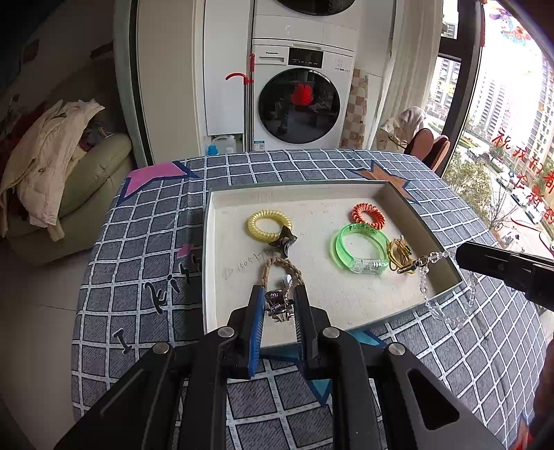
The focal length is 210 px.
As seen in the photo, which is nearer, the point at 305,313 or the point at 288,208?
the point at 305,313

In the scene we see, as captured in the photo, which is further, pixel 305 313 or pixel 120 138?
pixel 120 138

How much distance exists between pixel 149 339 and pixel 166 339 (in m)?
0.020

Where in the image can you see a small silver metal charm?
(277, 306)

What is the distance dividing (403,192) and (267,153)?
293 mm

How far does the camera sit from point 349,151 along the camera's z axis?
470mm

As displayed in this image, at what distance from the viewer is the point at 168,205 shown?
302 millimetres

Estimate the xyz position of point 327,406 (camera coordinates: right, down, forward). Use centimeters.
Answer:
(4.1, 14.6, 13.8)

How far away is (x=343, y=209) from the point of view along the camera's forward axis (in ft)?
1.024

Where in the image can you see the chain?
(446, 301)

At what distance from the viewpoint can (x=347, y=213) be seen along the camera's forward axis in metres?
0.305

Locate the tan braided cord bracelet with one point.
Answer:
[284,263]

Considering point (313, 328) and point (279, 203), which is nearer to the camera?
point (313, 328)

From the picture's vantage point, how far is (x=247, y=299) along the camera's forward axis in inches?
8.08

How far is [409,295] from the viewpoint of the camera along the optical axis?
0.705 feet

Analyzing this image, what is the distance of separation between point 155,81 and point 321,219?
929mm

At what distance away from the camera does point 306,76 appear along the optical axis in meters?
0.946

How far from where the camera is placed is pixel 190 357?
68 mm

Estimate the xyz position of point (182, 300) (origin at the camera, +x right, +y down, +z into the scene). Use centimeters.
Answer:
(-10.1, 6.6, 20.0)

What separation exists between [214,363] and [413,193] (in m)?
0.457
